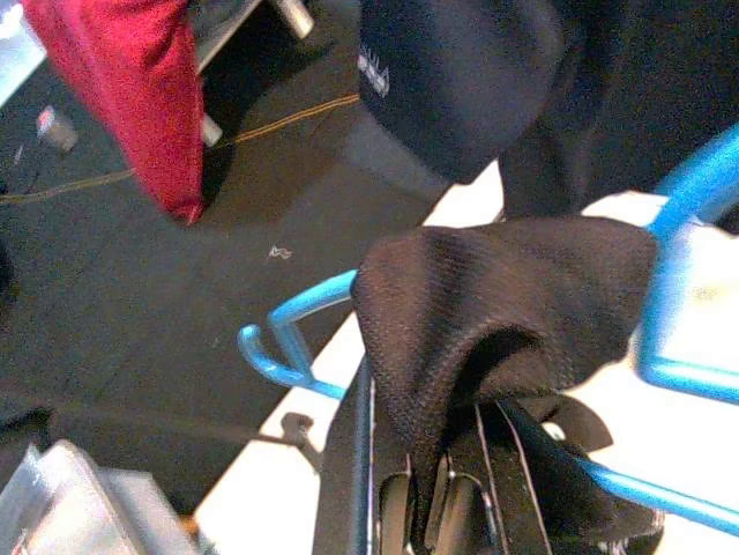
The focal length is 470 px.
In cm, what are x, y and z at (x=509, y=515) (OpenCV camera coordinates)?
(1.8, 3.2, 6.2)

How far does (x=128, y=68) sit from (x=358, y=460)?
1246 millimetres

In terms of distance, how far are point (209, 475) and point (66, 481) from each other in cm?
32.4

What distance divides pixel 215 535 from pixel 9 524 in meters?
0.36

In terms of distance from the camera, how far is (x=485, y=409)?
74mm

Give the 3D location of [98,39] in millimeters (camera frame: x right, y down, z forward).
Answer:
(-618, -534, 1045)

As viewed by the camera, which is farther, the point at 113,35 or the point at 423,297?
the point at 113,35

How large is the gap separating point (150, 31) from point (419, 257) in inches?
47.43

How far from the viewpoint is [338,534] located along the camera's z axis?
6.3 cm

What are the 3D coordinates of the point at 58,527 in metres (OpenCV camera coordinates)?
(-0.438, 0.351, 0.647)

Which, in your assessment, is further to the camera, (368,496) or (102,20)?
(102,20)

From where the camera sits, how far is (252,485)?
36.72 inches

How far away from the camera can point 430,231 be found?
0.251ft

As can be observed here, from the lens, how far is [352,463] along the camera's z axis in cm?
6.6

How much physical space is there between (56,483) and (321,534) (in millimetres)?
818

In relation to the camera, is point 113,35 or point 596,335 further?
point 113,35

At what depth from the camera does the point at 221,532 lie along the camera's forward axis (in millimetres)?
918

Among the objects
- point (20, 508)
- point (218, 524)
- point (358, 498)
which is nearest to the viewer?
point (358, 498)

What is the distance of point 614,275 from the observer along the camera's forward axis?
7.7 cm

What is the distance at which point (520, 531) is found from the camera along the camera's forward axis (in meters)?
0.06

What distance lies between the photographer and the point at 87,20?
1.04 m

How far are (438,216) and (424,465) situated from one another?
96.8 centimetres

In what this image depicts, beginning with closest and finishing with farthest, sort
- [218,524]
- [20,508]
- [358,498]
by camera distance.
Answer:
[358,498] < [20,508] < [218,524]
